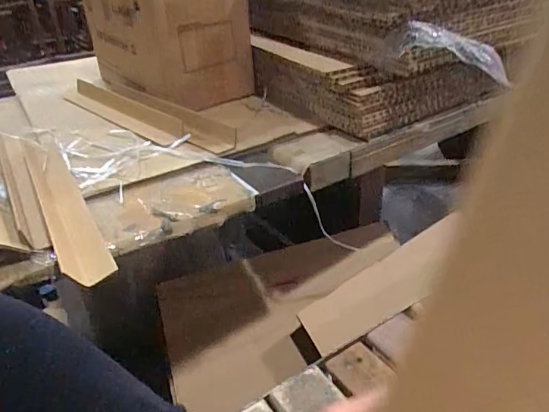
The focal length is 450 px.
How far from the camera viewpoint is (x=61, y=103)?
4.203ft

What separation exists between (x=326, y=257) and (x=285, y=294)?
15.1cm

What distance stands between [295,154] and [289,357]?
0.551 meters

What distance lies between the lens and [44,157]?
0.951 metres

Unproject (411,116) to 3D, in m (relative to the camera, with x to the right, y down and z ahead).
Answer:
(0.305, -0.199, 1.008)

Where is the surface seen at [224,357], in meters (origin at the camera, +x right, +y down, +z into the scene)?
(-0.132, 0.403, 1.202)

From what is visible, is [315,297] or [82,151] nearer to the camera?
[82,151]

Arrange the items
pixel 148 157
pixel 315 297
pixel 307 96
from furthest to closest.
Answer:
pixel 315 297
pixel 307 96
pixel 148 157

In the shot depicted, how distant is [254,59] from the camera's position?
3.631ft

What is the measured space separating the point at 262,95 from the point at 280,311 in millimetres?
569

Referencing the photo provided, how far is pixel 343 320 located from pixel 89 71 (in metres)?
1.000

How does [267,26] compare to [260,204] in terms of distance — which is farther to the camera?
[267,26]

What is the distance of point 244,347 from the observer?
3.922 ft

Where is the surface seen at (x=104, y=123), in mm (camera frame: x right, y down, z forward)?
(-419, -204, 1115)

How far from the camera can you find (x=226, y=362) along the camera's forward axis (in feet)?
3.944

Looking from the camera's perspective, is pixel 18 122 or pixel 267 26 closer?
pixel 18 122

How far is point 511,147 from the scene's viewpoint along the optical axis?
0.180 m

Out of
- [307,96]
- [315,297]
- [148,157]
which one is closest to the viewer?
[148,157]

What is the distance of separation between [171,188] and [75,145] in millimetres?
290

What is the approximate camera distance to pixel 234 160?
3.093ft

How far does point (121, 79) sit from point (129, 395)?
1.192 metres

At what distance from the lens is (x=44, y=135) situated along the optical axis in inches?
40.77

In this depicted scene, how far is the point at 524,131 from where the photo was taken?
6.93 inches
